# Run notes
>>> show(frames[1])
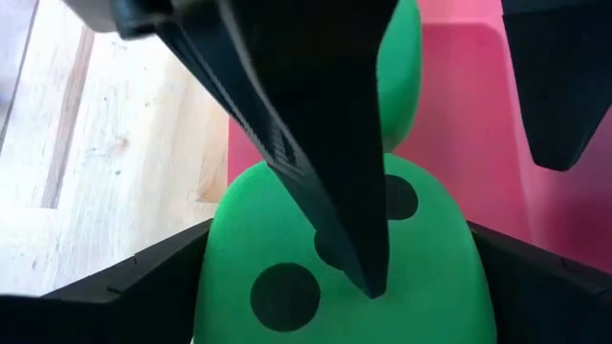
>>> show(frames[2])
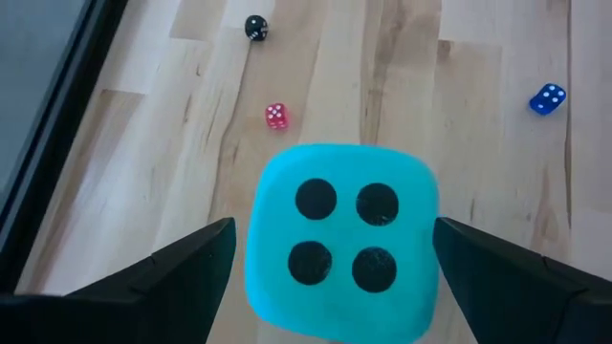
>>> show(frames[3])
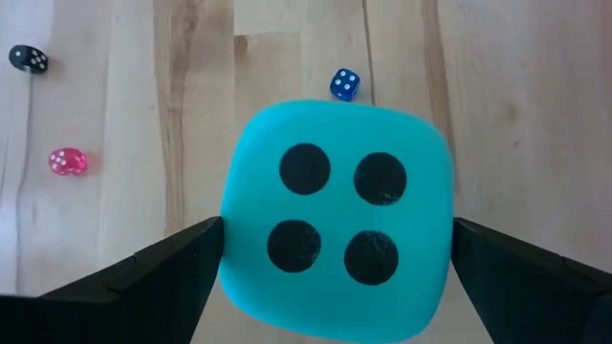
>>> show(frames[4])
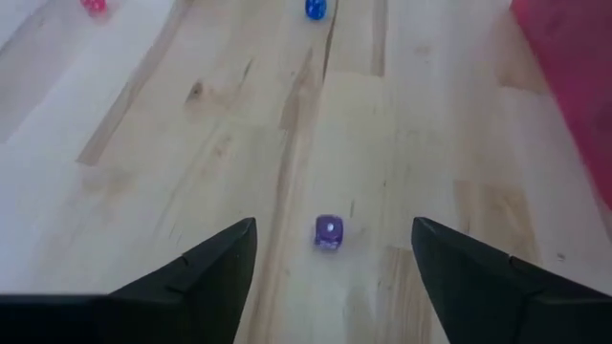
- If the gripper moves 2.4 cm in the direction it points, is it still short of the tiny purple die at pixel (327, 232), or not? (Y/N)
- Y.
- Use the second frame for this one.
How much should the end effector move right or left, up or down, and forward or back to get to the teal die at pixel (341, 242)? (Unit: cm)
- 0.3 cm to the right; 1.2 cm down; 1.0 cm forward.
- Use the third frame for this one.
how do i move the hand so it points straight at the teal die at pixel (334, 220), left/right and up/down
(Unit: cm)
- 0.2 cm to the left; 0.8 cm up.
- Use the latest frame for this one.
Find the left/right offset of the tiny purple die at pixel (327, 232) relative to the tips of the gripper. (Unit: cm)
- 0.1 cm to the left.
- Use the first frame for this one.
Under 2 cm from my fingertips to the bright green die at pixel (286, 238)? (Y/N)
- N.
